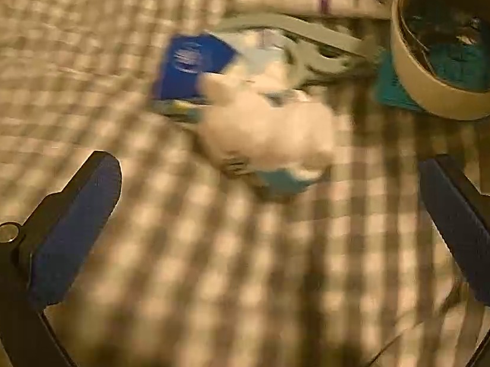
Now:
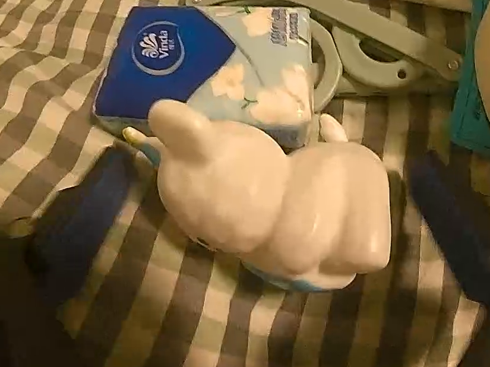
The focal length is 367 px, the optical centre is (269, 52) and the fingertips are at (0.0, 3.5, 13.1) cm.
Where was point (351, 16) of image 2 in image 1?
[310, 32]
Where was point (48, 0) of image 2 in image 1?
[98, 39]
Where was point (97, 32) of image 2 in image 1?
[140, 57]
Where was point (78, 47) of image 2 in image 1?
[128, 67]
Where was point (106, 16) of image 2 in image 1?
[145, 46]
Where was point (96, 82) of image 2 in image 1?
[146, 86]
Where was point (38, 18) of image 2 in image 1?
[92, 51]
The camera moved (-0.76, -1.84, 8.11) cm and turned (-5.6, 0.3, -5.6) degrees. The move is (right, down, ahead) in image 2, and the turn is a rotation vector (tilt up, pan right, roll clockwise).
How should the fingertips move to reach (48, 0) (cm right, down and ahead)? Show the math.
In image 1: (98, 39)
Lens distortion: too large to triangulate
Depth ~ 17.0 cm
Right of the camera ~ -11.9 cm
Down from the camera ~ -2.8 cm
From the fingertips = (right, down, depth) - fingertips = (-11.9, -2.8, 17.0) - (0.0, 3.5, 13.1) = (-11.9, -6.3, 3.9) cm
Between the fingers? no
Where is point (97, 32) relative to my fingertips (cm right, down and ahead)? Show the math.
In image 1: (140, 57)
Lens distortion: too large to triangulate
Depth ~ 15.6 cm
Right of the camera ~ -7.9 cm
Down from the camera ~ -0.9 cm
From the fingertips = (right, down, depth) - fingertips = (-7.9, -0.9, 15.6) - (0.0, 3.5, 13.1) = (-7.9, -4.4, 2.5) cm
Between the fingers? no
